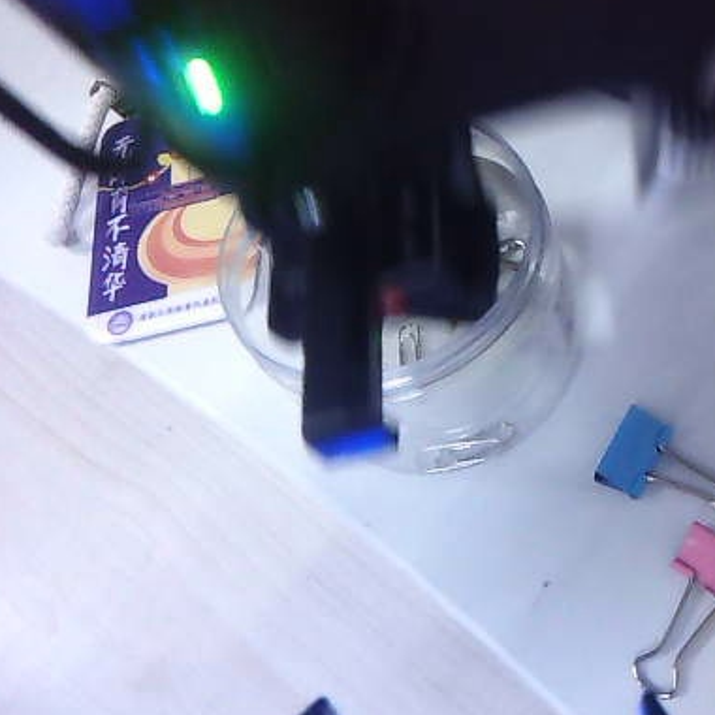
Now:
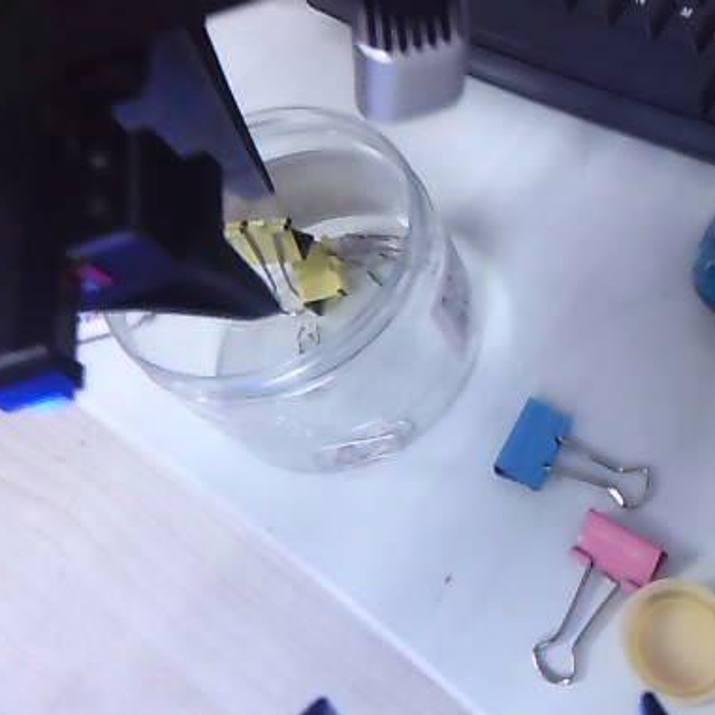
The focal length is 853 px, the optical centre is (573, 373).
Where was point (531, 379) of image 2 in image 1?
[632, 387]
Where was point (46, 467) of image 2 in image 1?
[136, 451]
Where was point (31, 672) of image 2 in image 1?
[117, 654]
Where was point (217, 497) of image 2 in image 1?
[315, 490]
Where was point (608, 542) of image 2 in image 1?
[712, 556]
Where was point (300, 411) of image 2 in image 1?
[406, 409]
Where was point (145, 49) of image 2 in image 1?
moved
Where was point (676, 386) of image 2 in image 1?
out of view
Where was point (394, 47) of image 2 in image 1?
moved
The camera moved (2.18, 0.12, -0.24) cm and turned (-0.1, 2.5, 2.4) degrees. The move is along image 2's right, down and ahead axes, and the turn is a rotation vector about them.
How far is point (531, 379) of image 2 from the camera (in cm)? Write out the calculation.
Same point in image 1: (632, 387)
Lens distortion: small
Without the rotation = (632, 387) rotated by (0.1, -2.5, -2.4) degrees = (595, 384)
Shift in x = 595 − 531 = 64 px
Pixels from centre = 595 − 573 = 22 px
Depth = (focal length × move right − pixels from centre × move ahead) / shift = (853 × 2.18 − 22 × (-0.24)) / 64 = (1859.54 − (-5.28)) / 64 = 1864.82 / 64 = 29.1 cm
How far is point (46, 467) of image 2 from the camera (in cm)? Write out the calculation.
Same point in image 1: (136, 451)
Lens distortion: small
Without the rotation = (136, 451) rotated by (0.1, -2.5, -2.4) degrees = (92, 471)
Shift in x = 92 − 46 = 46 px
Pixels from centre = 92 − 573 = -481 px
Depth = (focal length × move right − pixels from centre × move ahead) / shift = (853 × 2.18 − (-481) × (-0.24)) / 46 = (1859.54 − 115.44) / 46 = 1744.1 / 46 = 37.9 cm
